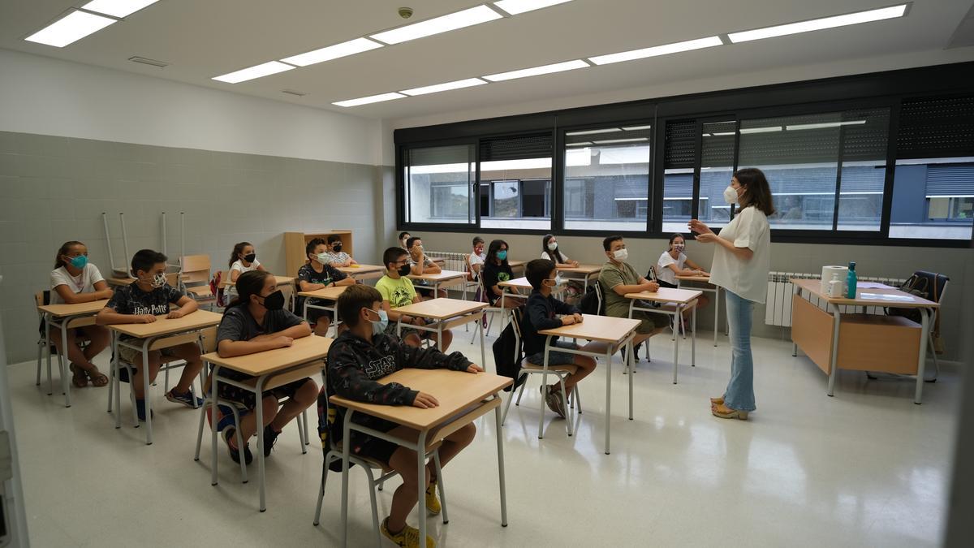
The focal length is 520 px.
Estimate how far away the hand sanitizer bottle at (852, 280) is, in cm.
427.3
